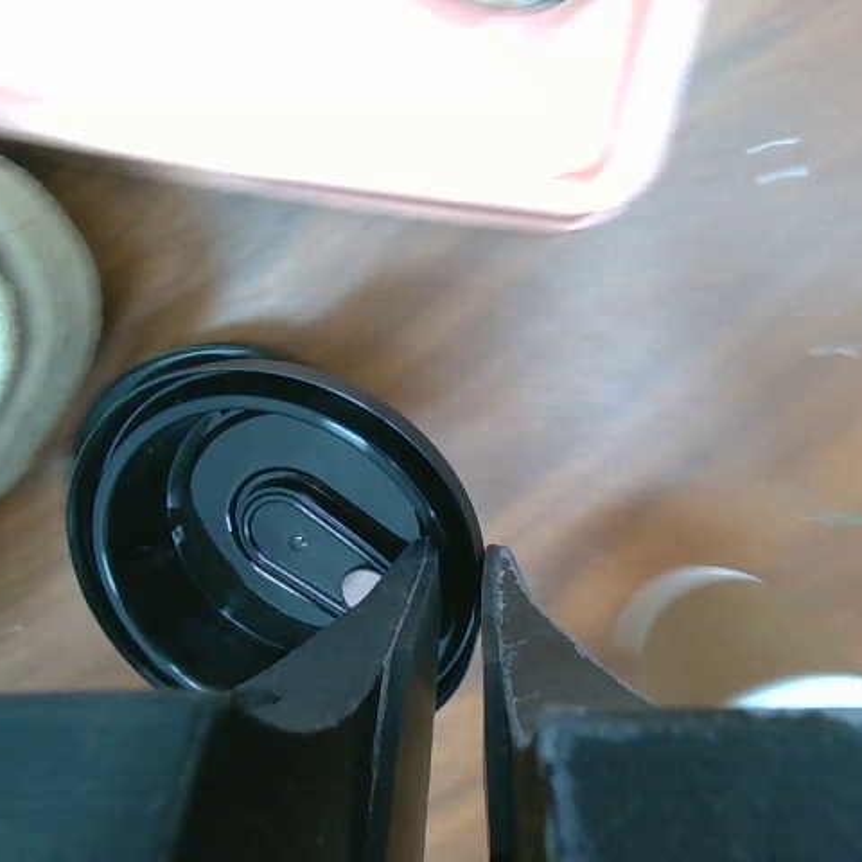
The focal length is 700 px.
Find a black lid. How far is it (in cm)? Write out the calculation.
Pixel: (243, 480)
Edges: (69, 506), (477, 534)
Apparent size = √((477 − 69)² + (534 − 506)²) = 409 px
True size ≈ 8.7 cm
Distance from the camera = focal length × true size / apparent size = 700 × 8.7 / 409 = 14.9 cm
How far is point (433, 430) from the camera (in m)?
0.243
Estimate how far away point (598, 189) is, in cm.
18.9
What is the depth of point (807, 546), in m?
0.268
